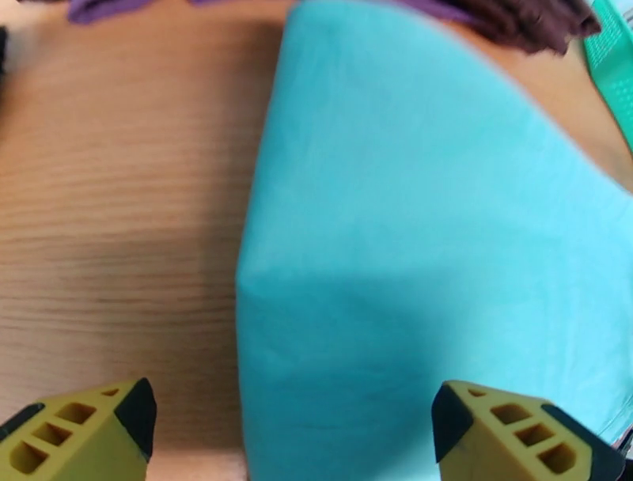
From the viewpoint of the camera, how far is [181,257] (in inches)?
4.42

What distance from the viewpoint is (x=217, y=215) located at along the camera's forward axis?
117mm

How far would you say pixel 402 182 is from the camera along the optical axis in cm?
12.7

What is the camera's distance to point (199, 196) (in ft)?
0.38

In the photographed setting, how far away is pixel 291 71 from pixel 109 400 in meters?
0.14

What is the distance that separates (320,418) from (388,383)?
29mm

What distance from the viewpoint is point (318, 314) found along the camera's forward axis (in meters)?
0.11

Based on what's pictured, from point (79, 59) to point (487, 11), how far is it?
0.21 m

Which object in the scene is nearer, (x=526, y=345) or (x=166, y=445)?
(x=166, y=445)

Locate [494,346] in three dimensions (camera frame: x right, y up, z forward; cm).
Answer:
(9.2, -4.8, 12.8)

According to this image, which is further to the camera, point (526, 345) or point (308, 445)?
point (526, 345)

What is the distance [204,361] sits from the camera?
10.9 centimetres

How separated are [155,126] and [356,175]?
81 mm

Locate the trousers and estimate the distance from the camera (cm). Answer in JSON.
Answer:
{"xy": [435, 237], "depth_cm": 12.7}

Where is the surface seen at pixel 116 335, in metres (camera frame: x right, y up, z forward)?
(-0.065, -0.033, 0.103)

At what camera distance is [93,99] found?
11.1cm

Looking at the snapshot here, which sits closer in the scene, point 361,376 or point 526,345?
point 361,376

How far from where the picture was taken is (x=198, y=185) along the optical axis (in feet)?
0.38
